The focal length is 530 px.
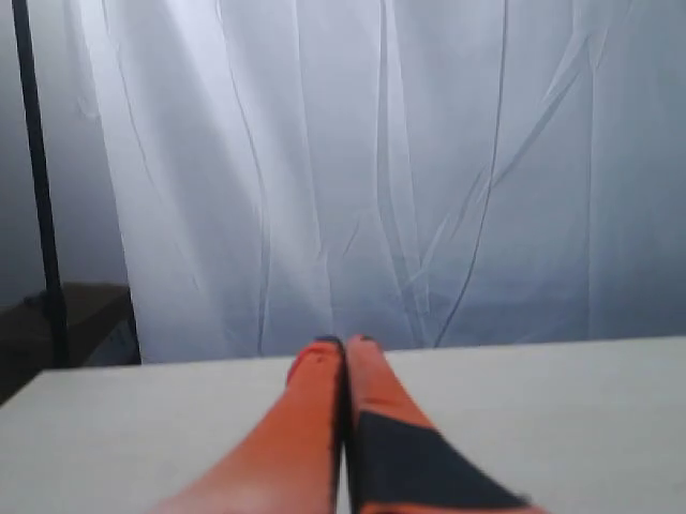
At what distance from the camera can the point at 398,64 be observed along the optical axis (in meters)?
0.761

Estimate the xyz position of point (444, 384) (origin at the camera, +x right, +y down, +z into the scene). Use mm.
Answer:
(120, 178, 620)

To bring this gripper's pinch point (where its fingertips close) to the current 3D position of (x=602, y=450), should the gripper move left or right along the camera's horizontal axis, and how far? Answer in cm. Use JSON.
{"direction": "right", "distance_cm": 23.8}

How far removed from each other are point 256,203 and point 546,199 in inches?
17.31

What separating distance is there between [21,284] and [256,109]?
21.04 inches

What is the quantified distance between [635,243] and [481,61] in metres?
0.365

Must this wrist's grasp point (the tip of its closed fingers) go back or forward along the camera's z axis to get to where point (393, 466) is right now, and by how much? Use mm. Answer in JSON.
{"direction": "back", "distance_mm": 50}

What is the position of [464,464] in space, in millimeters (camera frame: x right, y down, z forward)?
(17, 31, 72)

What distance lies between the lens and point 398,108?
0.775 meters

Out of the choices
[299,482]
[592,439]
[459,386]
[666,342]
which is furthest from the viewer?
[666,342]

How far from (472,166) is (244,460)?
767 mm

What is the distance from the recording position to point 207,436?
548 mm

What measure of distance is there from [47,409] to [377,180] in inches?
20.51

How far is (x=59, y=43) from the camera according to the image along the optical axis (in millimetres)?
823

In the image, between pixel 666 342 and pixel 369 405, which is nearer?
pixel 369 405

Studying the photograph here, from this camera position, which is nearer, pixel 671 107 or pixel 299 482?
pixel 299 482

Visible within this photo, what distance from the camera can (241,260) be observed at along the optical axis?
0.820 m

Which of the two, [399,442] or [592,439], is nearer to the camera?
[399,442]

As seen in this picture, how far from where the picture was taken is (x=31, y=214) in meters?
0.907

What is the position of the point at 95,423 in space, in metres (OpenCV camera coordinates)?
(-0.270, 0.209, 0.586)

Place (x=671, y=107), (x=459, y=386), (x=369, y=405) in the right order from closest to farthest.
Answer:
(x=369, y=405) → (x=459, y=386) → (x=671, y=107)

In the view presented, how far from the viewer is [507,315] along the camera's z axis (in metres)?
0.841

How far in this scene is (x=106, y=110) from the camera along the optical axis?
772mm

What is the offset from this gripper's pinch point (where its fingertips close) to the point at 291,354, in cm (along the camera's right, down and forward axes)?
(-8.3, 16.5, 73.5)

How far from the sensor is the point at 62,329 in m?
0.840

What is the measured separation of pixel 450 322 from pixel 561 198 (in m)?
0.255

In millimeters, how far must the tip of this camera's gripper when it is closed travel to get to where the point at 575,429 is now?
488
